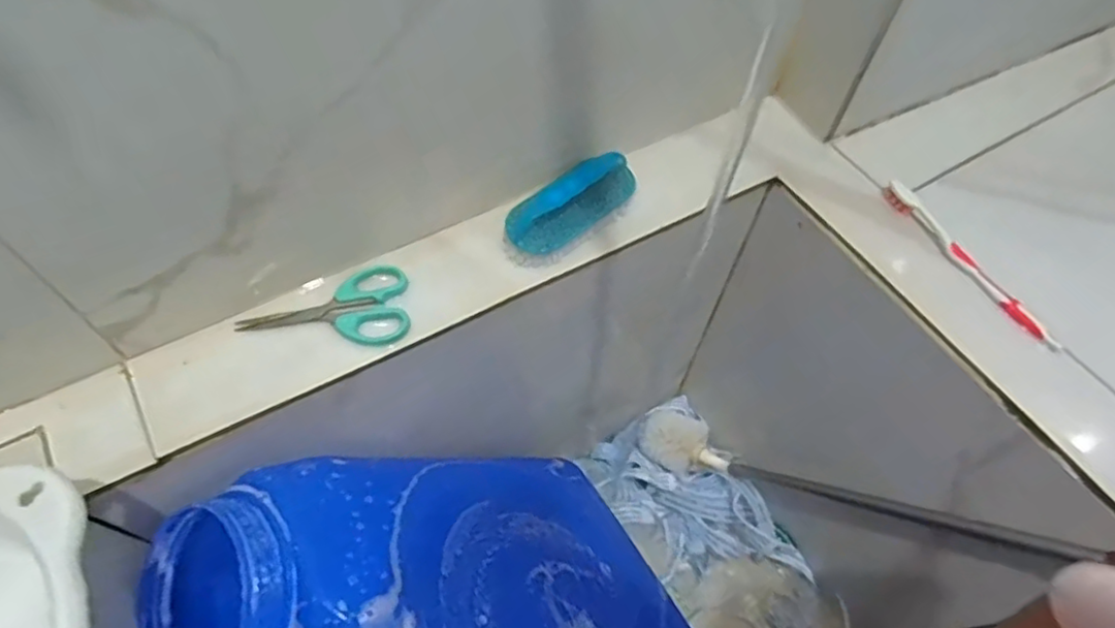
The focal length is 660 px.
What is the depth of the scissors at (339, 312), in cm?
48.7
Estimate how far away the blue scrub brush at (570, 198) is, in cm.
52.5
